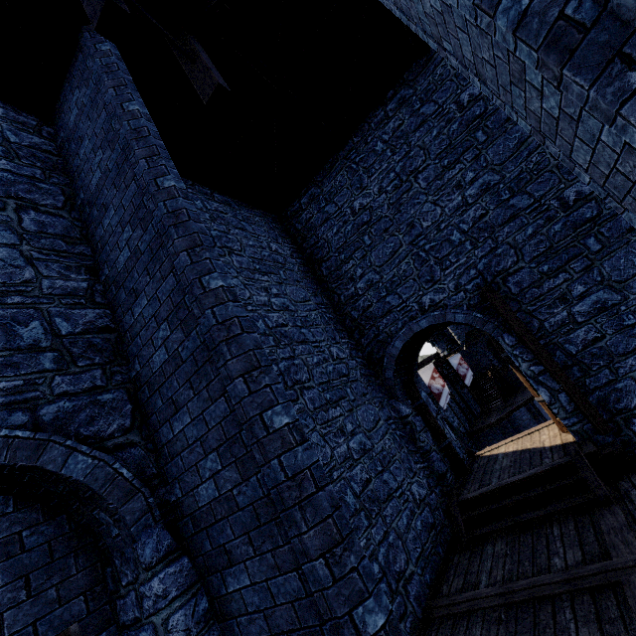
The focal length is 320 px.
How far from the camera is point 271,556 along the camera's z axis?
2.58 metres

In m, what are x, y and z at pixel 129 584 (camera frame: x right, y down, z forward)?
(-1.76, 2.49, 2.97)

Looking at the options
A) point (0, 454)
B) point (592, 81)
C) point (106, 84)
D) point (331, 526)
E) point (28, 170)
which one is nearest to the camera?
point (592, 81)

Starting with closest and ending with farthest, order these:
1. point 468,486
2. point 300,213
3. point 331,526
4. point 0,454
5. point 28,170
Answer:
point 331,526 → point 0,454 → point 28,170 → point 468,486 → point 300,213

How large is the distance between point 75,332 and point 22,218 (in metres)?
1.82

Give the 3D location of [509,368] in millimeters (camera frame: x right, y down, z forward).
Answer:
(20867, 5474, 34688)

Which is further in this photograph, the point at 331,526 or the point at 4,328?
the point at 4,328

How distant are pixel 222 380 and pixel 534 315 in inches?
266

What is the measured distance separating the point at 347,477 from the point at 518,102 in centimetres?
557

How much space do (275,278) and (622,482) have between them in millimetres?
7671

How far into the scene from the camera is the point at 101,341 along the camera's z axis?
3.91 m

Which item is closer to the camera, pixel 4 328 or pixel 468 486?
pixel 4 328

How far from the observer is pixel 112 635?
2994 millimetres

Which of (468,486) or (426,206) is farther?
(426,206)

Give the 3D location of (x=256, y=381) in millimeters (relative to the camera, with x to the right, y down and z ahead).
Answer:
(-543, 560, 2824)

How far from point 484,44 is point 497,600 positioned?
21.1 feet

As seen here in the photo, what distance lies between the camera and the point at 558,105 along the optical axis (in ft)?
7.80

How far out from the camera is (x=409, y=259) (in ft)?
27.3

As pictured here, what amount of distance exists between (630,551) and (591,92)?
5.17 metres

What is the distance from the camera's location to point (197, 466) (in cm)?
314

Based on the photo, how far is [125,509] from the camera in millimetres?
3010

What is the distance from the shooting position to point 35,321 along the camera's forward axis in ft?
11.5

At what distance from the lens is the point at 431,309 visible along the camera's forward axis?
26.2 ft
